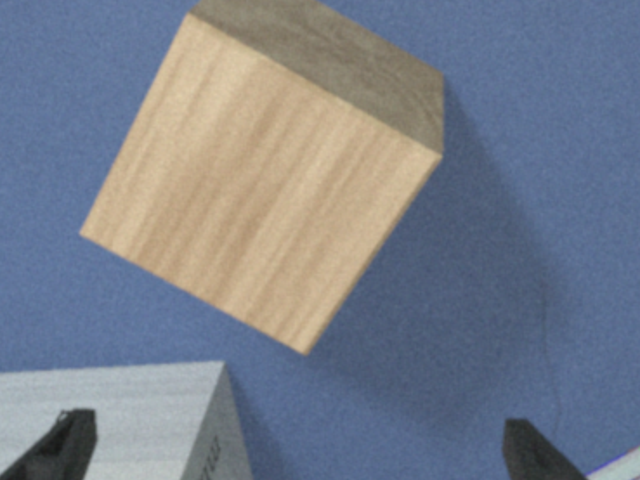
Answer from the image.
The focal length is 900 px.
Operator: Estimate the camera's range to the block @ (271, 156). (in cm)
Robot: 15.3 cm
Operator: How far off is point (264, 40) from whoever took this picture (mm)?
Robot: 151 mm
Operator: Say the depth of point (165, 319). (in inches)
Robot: 9.1 in
